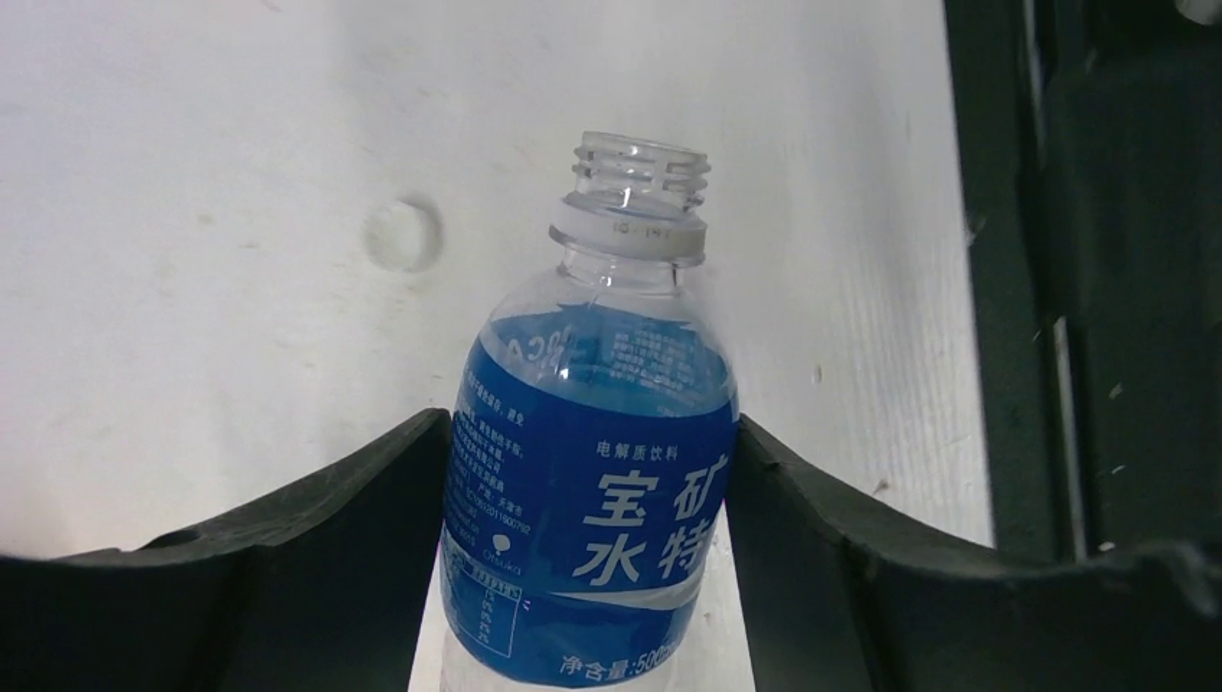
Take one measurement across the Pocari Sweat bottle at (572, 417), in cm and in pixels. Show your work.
Real size ≈ 5.6 cm
Opposite edges: (455, 404), (734, 435)
Apparent size = √((734 − 455)² + (435 − 404)²) = 281 px
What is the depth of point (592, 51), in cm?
25.5
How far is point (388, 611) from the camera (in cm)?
10.6
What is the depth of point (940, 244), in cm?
23.2
